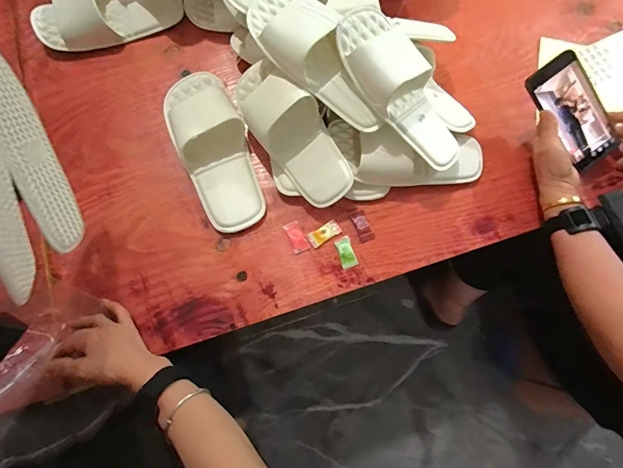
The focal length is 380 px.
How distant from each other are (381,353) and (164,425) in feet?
2.19

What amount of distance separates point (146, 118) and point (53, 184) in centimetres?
21.6

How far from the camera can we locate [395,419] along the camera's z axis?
91.7 cm

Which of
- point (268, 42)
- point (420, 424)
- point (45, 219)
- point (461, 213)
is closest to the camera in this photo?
point (45, 219)

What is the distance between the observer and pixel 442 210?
56.0cm

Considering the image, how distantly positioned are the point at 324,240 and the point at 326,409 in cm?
57.1

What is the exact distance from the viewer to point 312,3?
0.49 metres

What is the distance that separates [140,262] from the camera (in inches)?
21.13

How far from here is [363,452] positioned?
2.967 feet

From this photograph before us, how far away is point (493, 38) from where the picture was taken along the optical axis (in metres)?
0.64

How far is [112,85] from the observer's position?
23.66 inches

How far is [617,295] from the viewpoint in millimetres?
438

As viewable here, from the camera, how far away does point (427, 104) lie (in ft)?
1.74

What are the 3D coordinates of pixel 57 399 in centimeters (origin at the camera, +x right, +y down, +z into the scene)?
(-33.0, 21.4, 49.6)

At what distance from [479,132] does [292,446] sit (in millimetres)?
792

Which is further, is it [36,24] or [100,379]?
[36,24]

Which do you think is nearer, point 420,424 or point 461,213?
point 461,213

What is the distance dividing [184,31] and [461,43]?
455 millimetres

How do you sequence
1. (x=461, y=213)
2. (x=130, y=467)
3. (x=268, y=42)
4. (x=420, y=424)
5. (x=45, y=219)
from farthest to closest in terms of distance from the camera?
(x=420, y=424) → (x=461, y=213) → (x=268, y=42) → (x=130, y=467) → (x=45, y=219)

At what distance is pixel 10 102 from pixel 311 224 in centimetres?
36.5

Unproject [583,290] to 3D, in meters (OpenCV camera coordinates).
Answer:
(0.330, 0.068, 0.463)

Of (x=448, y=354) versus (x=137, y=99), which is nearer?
(x=137, y=99)

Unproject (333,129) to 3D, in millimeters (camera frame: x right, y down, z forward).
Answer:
(32, -149, 548)
